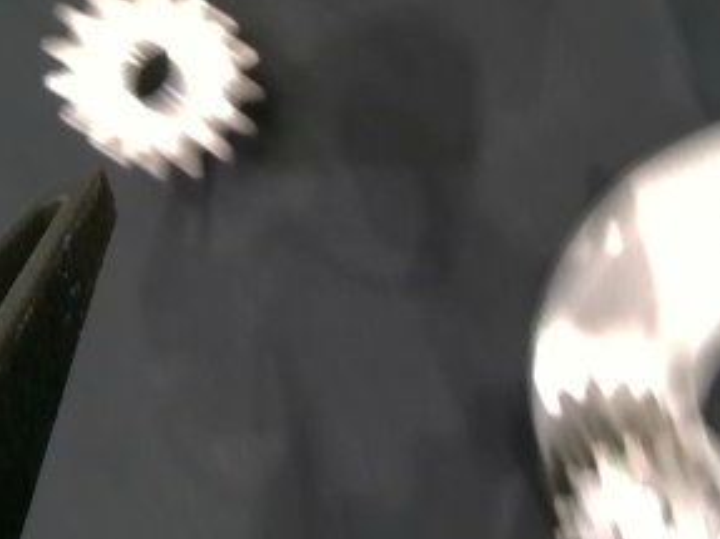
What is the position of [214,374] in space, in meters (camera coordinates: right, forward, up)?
(-0.039, 0.223, -0.028)

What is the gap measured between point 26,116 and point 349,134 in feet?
0.272

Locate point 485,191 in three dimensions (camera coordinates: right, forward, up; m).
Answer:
(0.033, 0.213, 0.020)

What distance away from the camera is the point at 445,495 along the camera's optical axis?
23.3 cm

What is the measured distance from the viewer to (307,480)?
0.231 m

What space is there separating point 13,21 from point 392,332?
0.126m

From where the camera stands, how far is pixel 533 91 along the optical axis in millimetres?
207

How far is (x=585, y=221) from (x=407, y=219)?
0.047m

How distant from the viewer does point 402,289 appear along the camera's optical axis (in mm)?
218

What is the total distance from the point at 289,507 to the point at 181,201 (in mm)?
91

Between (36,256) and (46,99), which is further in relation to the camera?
(46,99)

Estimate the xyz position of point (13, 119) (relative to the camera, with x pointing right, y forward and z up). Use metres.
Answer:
(-0.088, 0.206, 0.039)

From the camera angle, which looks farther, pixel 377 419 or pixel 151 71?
pixel 377 419

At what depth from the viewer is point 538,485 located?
233 mm

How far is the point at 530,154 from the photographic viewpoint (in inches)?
8.30

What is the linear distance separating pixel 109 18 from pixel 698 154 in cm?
15.1

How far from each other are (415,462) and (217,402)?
0.188 ft

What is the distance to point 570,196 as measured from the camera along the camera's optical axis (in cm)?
21.4

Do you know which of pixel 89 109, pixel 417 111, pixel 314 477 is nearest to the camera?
pixel 89 109

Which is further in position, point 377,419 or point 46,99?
point 377,419

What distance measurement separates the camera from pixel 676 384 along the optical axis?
21.9 cm

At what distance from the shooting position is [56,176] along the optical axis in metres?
0.209

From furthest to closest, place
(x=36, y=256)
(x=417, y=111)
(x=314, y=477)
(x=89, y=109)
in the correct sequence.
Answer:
(x=314, y=477)
(x=417, y=111)
(x=89, y=109)
(x=36, y=256)
